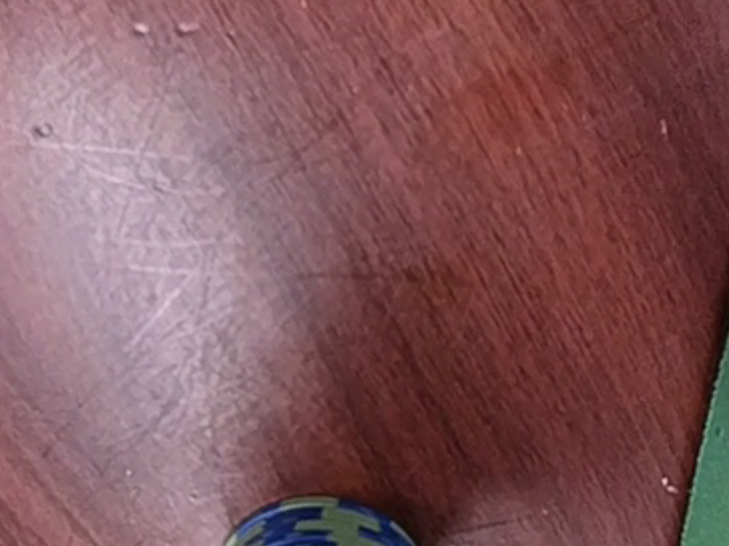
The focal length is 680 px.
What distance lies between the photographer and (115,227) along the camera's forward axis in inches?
4.23

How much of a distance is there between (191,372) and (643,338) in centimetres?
7.7

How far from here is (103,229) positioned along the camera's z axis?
0.353 feet

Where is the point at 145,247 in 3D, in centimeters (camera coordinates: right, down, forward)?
(-3.6, -0.4, 10.8)

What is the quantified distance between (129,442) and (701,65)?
0.12 m

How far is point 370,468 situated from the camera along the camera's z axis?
0.12m

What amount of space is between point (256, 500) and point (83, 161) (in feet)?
0.22

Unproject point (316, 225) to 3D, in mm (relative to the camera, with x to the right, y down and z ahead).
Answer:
(-8, -7, 107)

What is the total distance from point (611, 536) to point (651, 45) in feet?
0.29

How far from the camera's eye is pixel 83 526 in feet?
0.39

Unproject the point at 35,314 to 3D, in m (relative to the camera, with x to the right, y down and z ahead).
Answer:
(-0.058, 0.007, 0.111)

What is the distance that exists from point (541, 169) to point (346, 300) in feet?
0.12

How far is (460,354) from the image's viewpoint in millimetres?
110

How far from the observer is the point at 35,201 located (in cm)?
10.7

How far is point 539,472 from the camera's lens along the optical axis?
114 millimetres

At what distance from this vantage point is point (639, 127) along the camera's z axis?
10.2 centimetres

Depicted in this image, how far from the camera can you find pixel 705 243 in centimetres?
10.5

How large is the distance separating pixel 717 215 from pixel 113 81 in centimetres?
10.2
